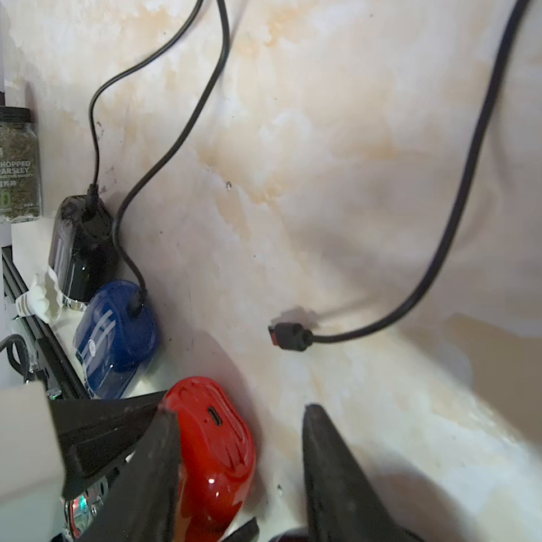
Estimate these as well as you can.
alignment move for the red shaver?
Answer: left: 1.1 cm, down: 6.4 cm
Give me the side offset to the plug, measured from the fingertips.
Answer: right: 1.8 cm
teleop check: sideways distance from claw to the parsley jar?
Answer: left: 22.5 cm
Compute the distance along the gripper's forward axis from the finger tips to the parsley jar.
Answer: 28.5 cm
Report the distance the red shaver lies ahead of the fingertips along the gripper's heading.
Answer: 3.8 cm
